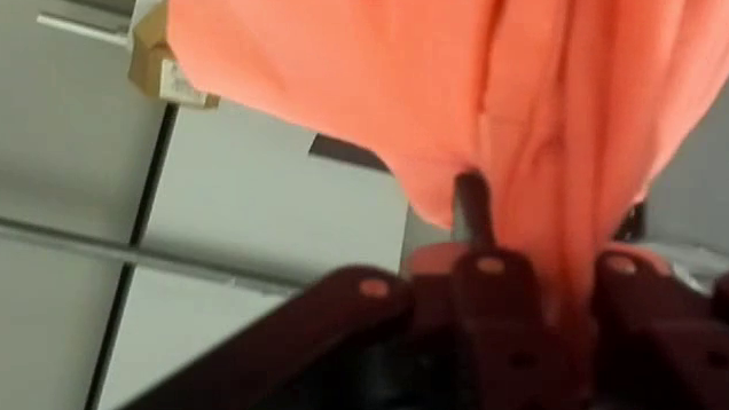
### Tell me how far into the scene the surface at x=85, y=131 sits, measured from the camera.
206.5 centimeters

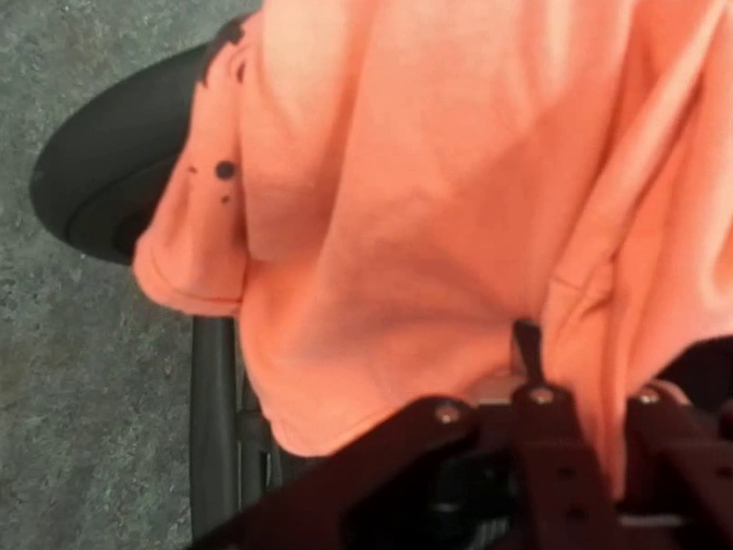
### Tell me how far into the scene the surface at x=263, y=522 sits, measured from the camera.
9.4 centimeters

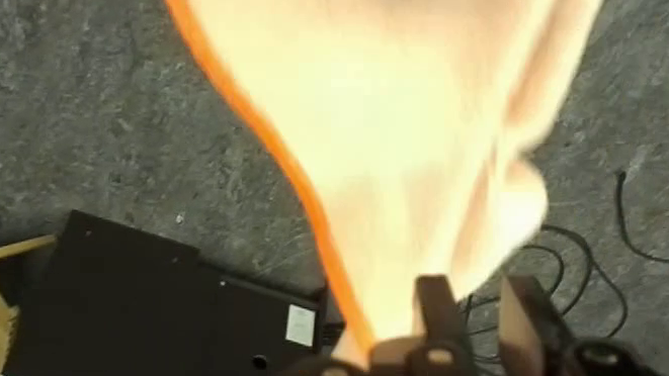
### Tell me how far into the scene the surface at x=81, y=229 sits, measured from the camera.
163.3 centimeters

